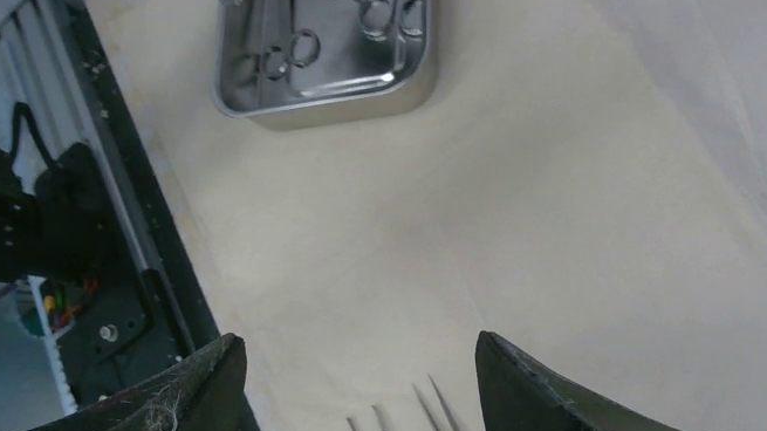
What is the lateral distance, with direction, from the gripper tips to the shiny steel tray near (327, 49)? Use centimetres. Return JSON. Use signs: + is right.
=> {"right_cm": -3.0}
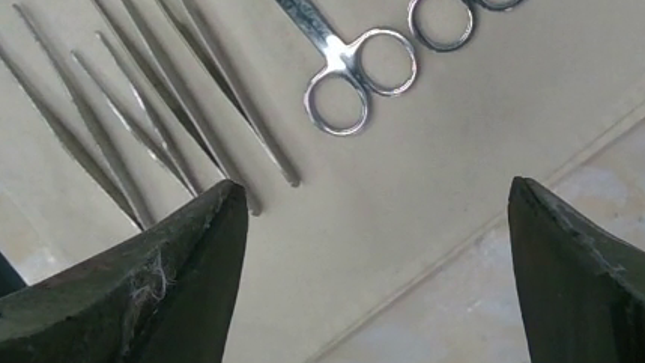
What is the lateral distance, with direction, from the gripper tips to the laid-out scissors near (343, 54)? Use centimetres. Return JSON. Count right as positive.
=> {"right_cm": -1.6}
